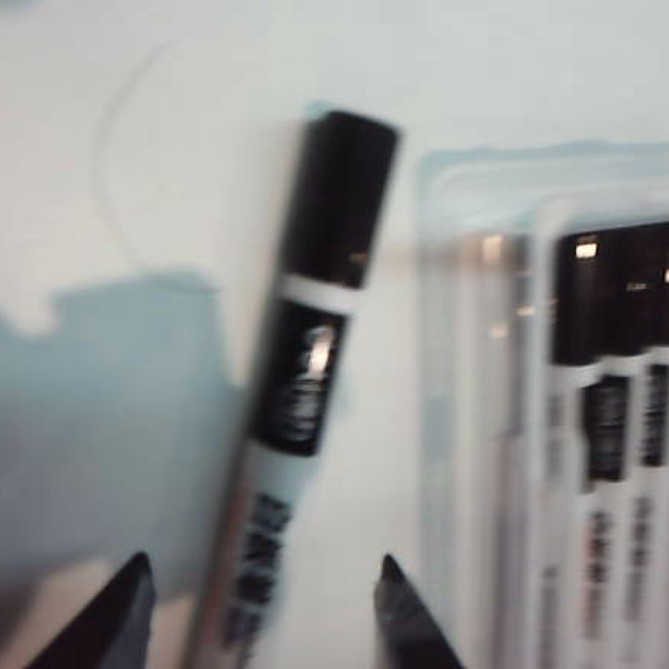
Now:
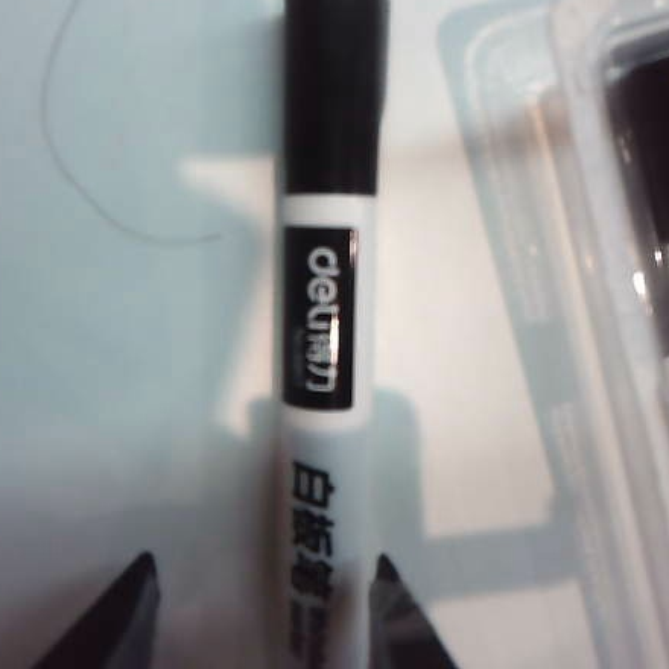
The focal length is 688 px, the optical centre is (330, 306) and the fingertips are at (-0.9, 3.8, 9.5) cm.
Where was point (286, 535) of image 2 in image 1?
[236, 552]
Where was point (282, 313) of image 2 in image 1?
[265, 368]
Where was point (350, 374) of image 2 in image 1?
[319, 429]
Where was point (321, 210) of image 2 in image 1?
[320, 295]
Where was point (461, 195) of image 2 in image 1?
[406, 291]
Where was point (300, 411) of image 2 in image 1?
[272, 453]
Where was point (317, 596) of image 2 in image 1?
[256, 604]
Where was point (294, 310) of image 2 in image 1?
[282, 371]
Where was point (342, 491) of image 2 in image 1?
[295, 521]
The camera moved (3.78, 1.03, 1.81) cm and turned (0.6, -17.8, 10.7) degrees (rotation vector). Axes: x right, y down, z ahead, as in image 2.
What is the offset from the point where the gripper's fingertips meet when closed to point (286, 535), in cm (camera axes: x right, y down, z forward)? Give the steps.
In image 1: (236, 552)
Lens distortion: small
With the camera's turn undone = (236, 552) rotated by (-0.6, 17.8, -10.7) degrees = (500, 557)
Disparity in x = 500 - 286 = 214 px
Pixels from centre = 500 - 330 = 170 px
Depth = (focal length * move right - pixels from centre * move ahead) / disparity = (688 * 3.78 - 170 * 1.81) / 214 = (2600.64 - 307.7) / 214 = 2292.94 / 214 = 10.7 cm
Right of the camera = (x - centre x) * depth / focal length = (286 - 330) * 10.7 / 688 = -0.7 cm
Down from the camera = (y - centre y) * depth / focal length = (535 - 306) * 10.7 / 688 = 3.6 cm
Offset = (right, down, depth) - fingertips = (-0.7, 3.6, 10.7) - (-0.9, 3.8, 9.5) = (0.2, -0.2, 1.2) cm
Between the fingers? maybe
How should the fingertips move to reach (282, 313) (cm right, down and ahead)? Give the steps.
In image 1: (265, 368)
Lens distortion: small
With the camera's turn undone = (265, 368) rotated by (-0.6, 17.8, -10.7) degrees = (494, 368)
Disparity in x = 494 - 282 = 212 px
Pixels from centre = 494 - 330 = 164 px
Depth = (focal length * move right - pixels from centre * move ahead) / disparity = (688 * 3.78 - 164 * 1.81) / 212 = (2600.64 - 296.84) / 212 = 2303.8 / 212 = 10.9 cm
Right of the camera = (x - centre x) * depth / focal length = (282 - 330) * 10.9 / 688 = -0.8 cm
Down from the camera = (y - centre y) * depth / focal length = (313 - 306) * 10.9 / 688 = 0.1 cm
Offset = (right, down, depth) - fingertips = (-0.8, 0.1, 10.9) - (-0.9, 3.8, 9.5) = (0.1, -3.7, 1.4) cm
Between the fingers? no
